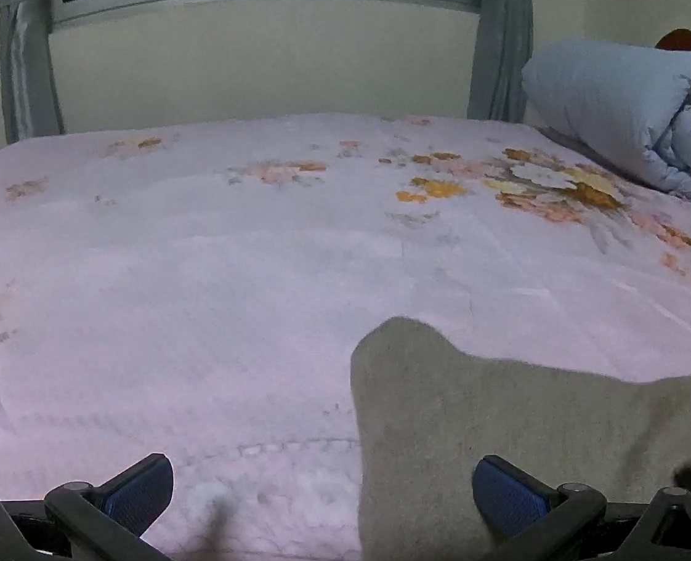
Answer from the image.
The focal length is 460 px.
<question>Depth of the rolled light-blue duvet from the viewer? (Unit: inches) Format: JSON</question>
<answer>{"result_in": 26.7}</answer>
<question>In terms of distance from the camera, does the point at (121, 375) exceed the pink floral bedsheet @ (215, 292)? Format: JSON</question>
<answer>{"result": false}</answer>
